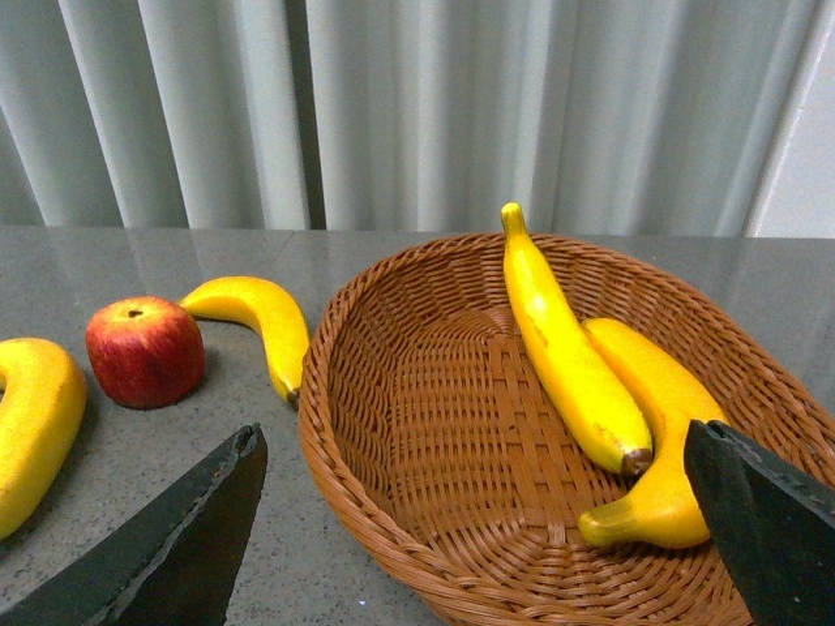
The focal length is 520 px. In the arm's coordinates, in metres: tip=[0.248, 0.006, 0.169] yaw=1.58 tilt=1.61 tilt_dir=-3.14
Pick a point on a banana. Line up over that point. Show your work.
Banana: at (255, 320)
Where the gripper would land: below the image
Gap right in the image ≈ -0.136 m
Gap up in the image ≈ 0.277 m
Image right, in the arm's axes = (cos(yaw), sin(yaw)) = (cos(1.58), sin(1.58)) = (-0.009, 1.000)
Image up, in the arm's axes = (-sin(yaw), cos(yaw)) = (-1.000, -0.009)
Move = gap right × image right + gap up × image up = -0.136 × (-0.009, 1.000) + 0.277 × (-1.000, -0.009) = (-0.276, -0.138) m
New position = tip + move = (0.248, 0.006) + (-0.276, -0.138) = (-0.028, -0.132) m
Length of the move = √((-0.276)² + (-0.138)²) = 0.309 m
Lined up already (within 0.02 m)? 0.309 ≥ 0.02, so no
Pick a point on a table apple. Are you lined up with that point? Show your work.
Table apple: at (144, 350)
Where the gripper would land: below the image
Gap right in the image ≈ -0.181 m
Gap up in the image ≈ 0.200 m
Image right, in the arm's axes = (cos(yaw), sin(yaw)) = (cos(1.58), sin(1.58)) = (-0.009, 1.000)
Image up, in the arm's axes = (-sin(yaw), cos(yaw)) = (-1.000, -0.009)
Move = gap right × image right + gap up × image up = -0.181 × (-0.009, 1.000) + 0.200 × (-1.000, -0.009) = (-0.198, -0.183) m
New position = tip + move = (0.248, 0.006) + (-0.198, -0.183) = (0.050, -0.177) m
Length of the move = √((-0.198)² + (-0.183)²) = 0.270 m
Lined up (within 0.02 m)? 0.270 ≥ 0.02, so no
